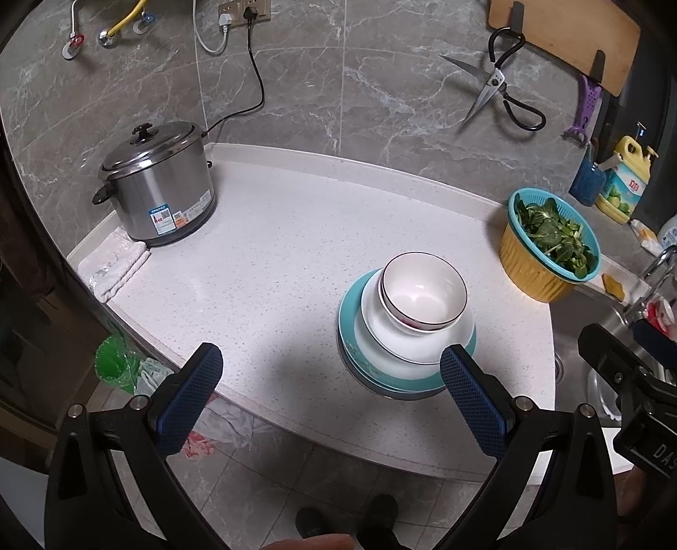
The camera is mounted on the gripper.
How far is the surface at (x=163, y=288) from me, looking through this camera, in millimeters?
425 mm.
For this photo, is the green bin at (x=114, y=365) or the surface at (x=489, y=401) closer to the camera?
The surface at (x=489, y=401).
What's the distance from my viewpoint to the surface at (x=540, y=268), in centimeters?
39.4 cm.
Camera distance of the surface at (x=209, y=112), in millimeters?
656 mm.
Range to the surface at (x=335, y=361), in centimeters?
36.2 cm.
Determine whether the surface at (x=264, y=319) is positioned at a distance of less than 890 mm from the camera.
Yes.
